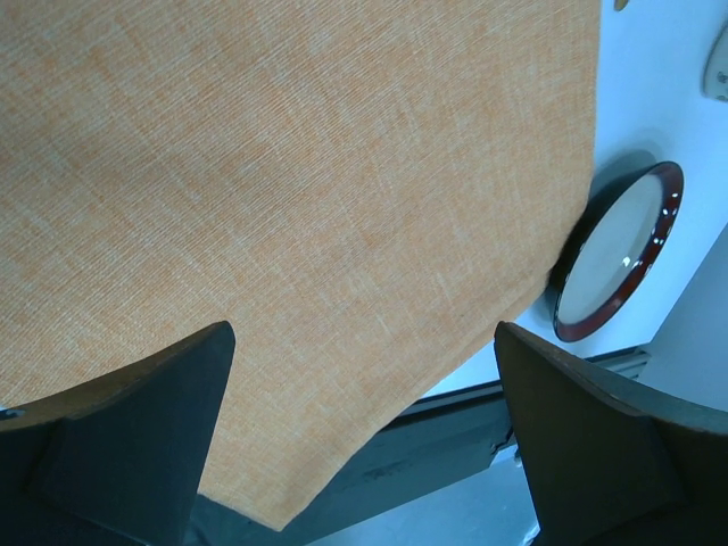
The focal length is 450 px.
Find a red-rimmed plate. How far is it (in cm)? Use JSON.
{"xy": [615, 243], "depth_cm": 46.0}
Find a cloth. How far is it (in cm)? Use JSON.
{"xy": [347, 179], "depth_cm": 23.9}
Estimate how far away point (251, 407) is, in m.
0.28
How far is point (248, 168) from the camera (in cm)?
20.6
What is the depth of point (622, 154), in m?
0.40
